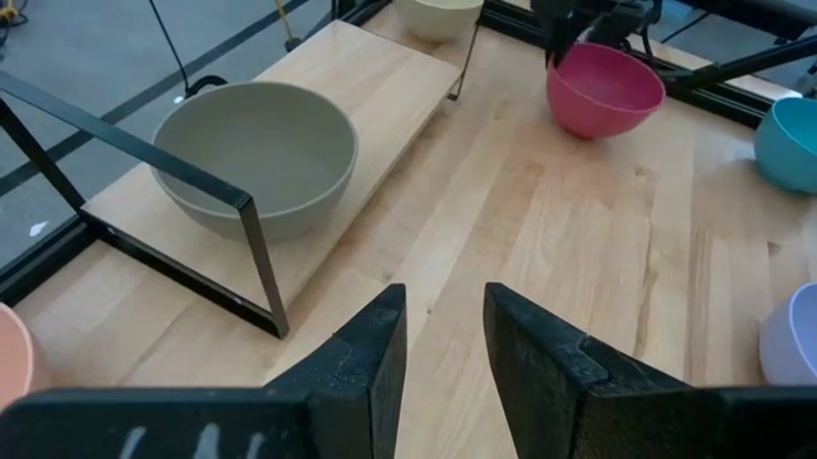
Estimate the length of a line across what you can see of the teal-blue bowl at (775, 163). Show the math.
Real span ≈ 12.8 cm
Opposite edges: (785, 98), (785, 189)
Span in pixels = 189 − 98 = 91 px
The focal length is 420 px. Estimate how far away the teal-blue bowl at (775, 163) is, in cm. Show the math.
Distance = focal length × real span / span in pixels = 420 × 12.8 / 91 = 59.1 cm
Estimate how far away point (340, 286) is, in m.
0.376
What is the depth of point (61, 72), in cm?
167.5
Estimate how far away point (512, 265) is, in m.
0.420
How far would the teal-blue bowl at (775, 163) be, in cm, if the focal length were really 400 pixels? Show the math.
Distance = focal length × real span / span in pixels = 400 × 12.8 / 91 = 56.3 cm
